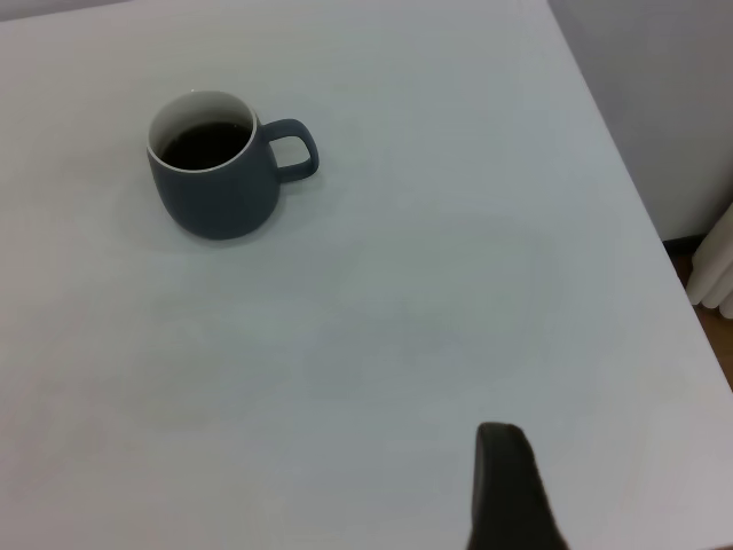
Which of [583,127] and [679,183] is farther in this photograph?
[679,183]

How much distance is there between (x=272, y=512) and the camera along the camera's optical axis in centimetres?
45.5

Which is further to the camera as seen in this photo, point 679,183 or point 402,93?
point 679,183

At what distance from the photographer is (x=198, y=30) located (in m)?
0.679

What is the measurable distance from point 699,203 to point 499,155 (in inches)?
32.17

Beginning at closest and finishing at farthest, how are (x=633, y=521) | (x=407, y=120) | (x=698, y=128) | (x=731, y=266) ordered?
(x=633, y=521) → (x=407, y=120) → (x=698, y=128) → (x=731, y=266)

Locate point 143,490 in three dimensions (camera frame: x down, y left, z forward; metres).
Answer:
(0.138, 0.142, 0.462)

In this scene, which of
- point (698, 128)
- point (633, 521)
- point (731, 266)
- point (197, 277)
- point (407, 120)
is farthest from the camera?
point (731, 266)

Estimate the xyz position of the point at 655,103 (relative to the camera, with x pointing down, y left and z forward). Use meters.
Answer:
(-0.246, -0.409, 0.974)

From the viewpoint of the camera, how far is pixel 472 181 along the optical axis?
58.9 cm

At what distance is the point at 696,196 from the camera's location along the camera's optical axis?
1.236 metres

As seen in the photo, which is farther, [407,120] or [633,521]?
[407,120]

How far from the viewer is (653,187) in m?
1.182

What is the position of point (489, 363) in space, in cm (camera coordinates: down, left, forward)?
(6.0, -9.4, 50.7)

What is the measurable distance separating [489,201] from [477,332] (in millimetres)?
123

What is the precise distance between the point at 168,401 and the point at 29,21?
43.1 cm

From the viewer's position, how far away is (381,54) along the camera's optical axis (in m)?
0.663

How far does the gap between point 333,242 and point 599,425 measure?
24.0 cm

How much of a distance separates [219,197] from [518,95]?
29.7 centimetres

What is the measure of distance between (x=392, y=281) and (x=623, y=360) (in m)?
0.179

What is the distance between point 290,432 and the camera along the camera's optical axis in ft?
1.580

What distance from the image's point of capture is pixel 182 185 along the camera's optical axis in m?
0.505

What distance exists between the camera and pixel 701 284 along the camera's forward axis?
143.9 cm
